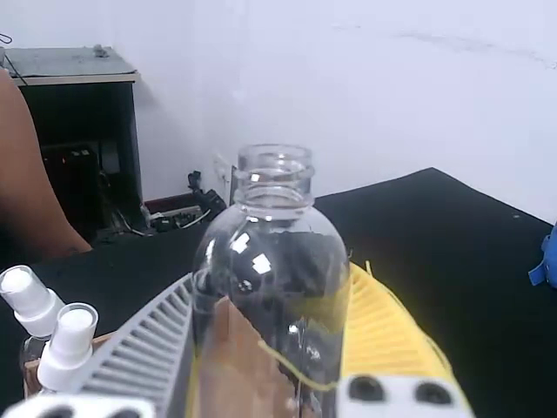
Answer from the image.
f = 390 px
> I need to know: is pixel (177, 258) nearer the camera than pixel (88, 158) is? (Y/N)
Y.
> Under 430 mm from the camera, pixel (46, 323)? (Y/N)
Y.
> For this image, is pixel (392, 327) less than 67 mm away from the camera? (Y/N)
N.
